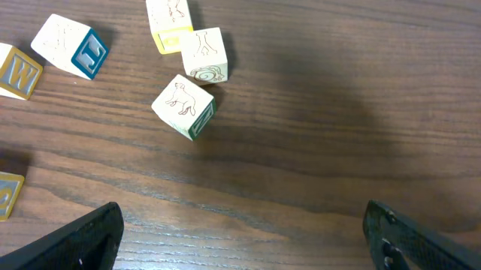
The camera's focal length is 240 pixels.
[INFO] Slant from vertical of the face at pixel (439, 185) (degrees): 90
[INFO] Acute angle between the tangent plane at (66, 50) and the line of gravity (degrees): 89
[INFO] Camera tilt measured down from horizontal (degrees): 75
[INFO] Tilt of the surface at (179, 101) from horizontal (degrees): 3
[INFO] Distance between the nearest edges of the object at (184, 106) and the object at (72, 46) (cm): 6
